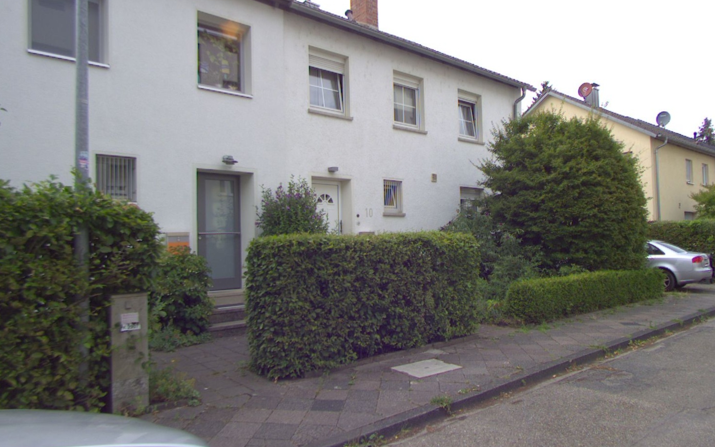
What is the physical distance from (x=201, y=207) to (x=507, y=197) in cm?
645

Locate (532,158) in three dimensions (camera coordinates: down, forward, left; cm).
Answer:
(-139, 1063, -388)

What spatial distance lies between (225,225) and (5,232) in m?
5.58

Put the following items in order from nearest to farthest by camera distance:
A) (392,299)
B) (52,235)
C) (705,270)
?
(52,235) → (392,299) → (705,270)

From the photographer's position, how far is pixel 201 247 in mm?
8956

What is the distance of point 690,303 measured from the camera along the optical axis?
1000 centimetres

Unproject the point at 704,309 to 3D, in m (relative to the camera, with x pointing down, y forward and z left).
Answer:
(1.61, 9.15, -6.72)

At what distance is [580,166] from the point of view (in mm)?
10075

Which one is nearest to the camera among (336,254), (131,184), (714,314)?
(336,254)

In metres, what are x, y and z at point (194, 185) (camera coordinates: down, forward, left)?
(-0.63, 8.56, 2.84)

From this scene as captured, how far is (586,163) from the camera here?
1001 cm

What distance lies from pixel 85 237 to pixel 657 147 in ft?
78.2

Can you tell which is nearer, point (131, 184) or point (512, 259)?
point (131, 184)

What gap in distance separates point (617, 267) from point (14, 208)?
1065 centimetres

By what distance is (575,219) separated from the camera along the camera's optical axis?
10.3 metres

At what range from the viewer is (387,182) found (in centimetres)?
1179

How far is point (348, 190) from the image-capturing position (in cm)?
1092

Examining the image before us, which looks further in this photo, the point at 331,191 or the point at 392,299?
the point at 331,191

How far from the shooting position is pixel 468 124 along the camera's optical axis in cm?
1423

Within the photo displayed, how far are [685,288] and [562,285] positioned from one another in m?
6.11

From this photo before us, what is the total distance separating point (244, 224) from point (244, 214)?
171 millimetres

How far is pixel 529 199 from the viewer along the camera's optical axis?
1046 cm
